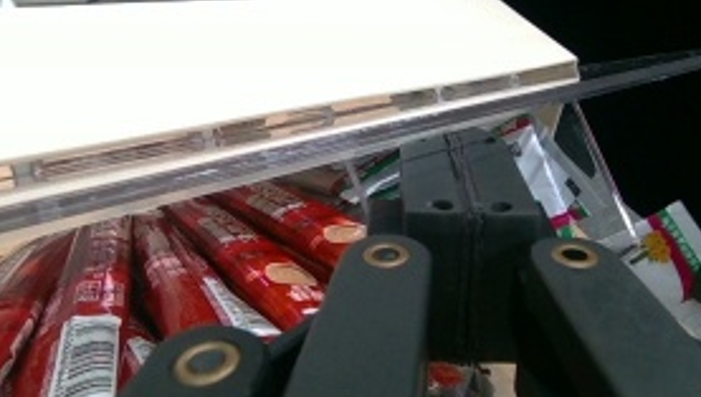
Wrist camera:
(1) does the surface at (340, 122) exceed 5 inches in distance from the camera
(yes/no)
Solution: Yes
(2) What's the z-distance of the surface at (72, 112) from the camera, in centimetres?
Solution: About 14.9 centimetres
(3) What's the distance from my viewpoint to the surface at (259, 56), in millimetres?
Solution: About 186 millimetres
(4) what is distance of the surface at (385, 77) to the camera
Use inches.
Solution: About 7.8 inches
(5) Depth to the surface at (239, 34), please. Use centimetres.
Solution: About 19.3 centimetres
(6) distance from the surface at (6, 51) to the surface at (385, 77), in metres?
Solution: About 0.113 metres
